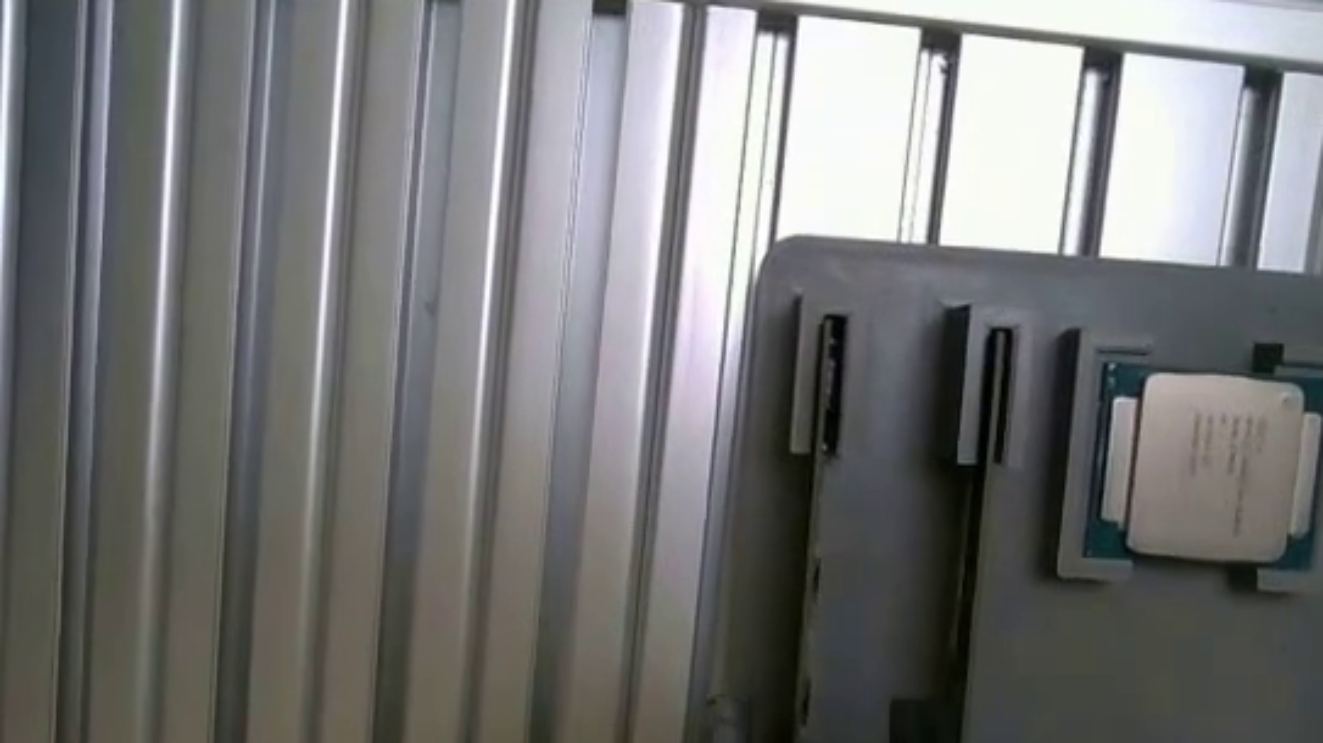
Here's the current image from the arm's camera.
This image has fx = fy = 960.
Q1. Looking at the picture, what's the actual width of the silver processor chip at (x=1219, y=439)? A rough figure will do.
A1. 38mm

Q2. Range to the silver processor chip at (x=1219, y=439)? A rough figure will do.
A2. 215mm

